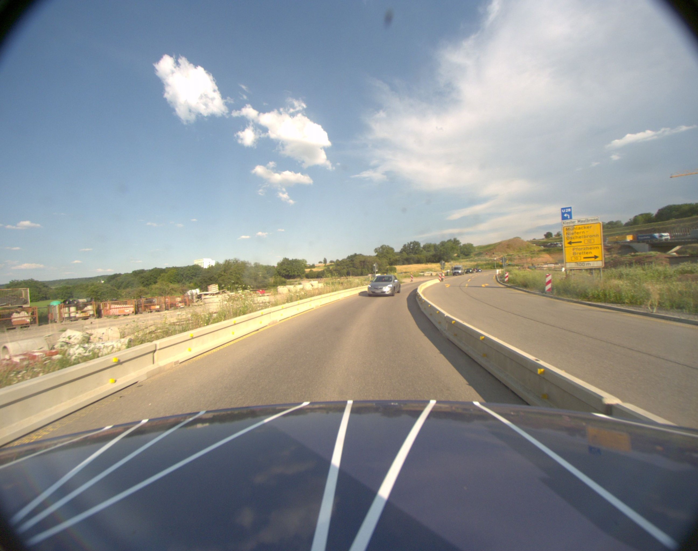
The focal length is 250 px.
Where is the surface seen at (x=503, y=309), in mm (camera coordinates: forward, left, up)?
(10634, -6637, -1366)

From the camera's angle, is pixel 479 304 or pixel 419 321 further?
pixel 479 304

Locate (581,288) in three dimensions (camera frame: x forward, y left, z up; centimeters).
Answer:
(1267, -1194, -54)

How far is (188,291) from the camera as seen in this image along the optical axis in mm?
20287

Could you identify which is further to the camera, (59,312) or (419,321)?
(59,312)

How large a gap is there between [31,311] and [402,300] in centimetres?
1935

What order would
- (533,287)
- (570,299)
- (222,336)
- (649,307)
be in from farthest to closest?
(533,287) → (570,299) → (649,307) → (222,336)

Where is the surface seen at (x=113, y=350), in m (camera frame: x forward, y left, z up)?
(5.61, 5.41, -1.65)

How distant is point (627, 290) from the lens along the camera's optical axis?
10852 mm

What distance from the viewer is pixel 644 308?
806 centimetres

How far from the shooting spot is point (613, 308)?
969cm

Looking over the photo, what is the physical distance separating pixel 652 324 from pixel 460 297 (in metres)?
8.51

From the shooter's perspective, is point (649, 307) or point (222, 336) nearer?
point (222, 336)

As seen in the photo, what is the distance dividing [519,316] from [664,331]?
3.28m

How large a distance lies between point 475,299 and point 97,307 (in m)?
23.1

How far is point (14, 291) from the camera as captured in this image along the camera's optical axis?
12.1m

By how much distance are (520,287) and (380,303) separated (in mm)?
14154

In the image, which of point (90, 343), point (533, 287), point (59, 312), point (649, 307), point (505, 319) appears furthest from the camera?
point (533, 287)

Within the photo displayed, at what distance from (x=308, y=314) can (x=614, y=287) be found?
14361 millimetres

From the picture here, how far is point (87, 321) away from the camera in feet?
45.9

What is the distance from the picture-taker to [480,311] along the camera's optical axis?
10165 millimetres

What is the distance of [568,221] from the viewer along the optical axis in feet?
55.4

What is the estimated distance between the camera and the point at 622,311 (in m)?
9.05
